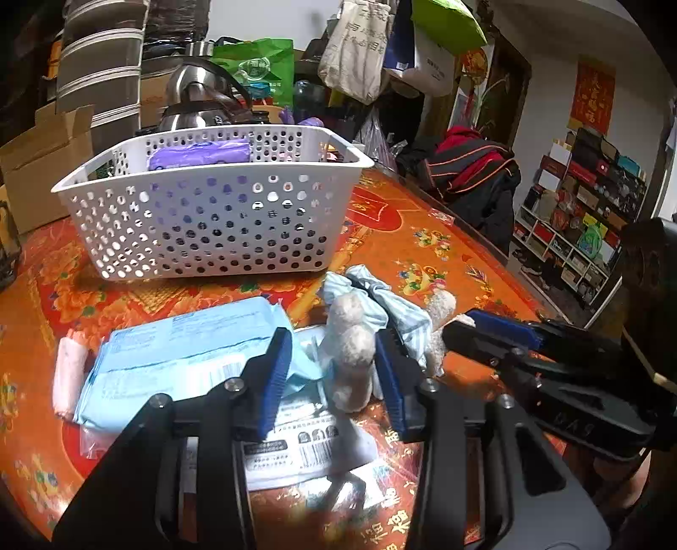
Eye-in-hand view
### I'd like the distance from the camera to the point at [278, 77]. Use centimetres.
around 86.6 centimetres

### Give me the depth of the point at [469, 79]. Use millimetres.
around 1546 millimetres

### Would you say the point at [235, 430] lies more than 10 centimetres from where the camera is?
nope

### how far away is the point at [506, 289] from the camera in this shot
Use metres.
around 0.303 metres

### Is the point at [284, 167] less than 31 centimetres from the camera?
yep

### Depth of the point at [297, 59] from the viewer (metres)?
around 1.062 metres

